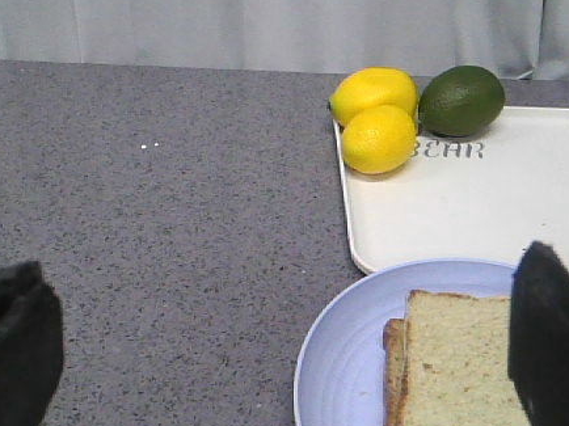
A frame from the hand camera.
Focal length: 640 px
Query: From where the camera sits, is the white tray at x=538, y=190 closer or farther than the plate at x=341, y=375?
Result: farther
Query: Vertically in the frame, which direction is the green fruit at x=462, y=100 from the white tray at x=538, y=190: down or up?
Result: up
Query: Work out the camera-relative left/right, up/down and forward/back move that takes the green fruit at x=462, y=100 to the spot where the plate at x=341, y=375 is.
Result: 125 mm to the left, then 186 mm down, then 219 mm back
